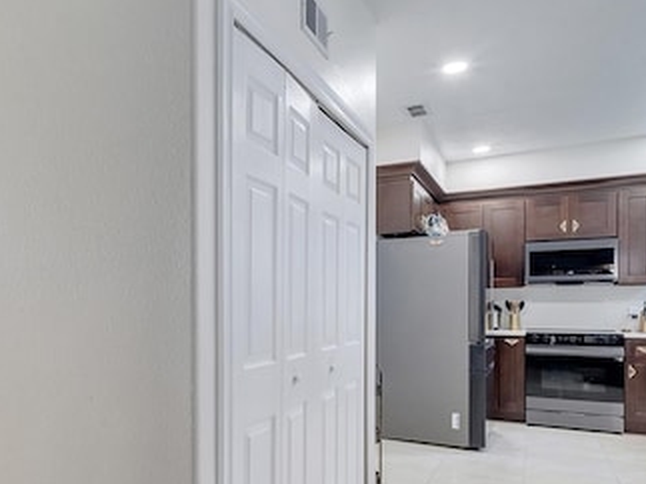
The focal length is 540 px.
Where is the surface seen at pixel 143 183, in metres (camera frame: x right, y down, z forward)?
(-0.53, -0.17, 1.53)

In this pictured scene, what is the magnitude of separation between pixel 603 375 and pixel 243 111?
16.4 ft

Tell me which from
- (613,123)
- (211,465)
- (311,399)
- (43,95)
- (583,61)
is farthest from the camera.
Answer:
(613,123)

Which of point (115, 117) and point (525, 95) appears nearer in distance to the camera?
point (115, 117)

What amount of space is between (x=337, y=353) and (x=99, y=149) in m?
1.49

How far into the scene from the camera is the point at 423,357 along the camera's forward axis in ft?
15.6

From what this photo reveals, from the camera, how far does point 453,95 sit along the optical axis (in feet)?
15.5

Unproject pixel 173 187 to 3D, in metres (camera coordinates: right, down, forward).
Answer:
(-0.43, -0.15, 1.49)

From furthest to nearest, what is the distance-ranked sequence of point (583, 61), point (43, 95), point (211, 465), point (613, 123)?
1. point (613, 123)
2. point (583, 61)
3. point (43, 95)
4. point (211, 465)

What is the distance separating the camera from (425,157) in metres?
5.50

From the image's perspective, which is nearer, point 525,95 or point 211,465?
point 211,465

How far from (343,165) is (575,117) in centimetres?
341

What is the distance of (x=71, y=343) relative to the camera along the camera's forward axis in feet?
5.18

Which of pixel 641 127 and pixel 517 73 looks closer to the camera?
pixel 517 73

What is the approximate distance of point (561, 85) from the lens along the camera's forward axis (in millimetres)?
4698

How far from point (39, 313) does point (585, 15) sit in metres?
3.46

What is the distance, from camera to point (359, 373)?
2.95 metres

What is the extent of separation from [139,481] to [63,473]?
32 centimetres

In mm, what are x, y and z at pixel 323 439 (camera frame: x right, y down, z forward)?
(-11, 891, 2393)

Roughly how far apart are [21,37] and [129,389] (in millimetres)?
1283

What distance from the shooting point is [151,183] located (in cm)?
152

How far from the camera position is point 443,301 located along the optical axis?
4764 millimetres

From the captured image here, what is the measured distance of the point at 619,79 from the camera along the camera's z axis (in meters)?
4.66
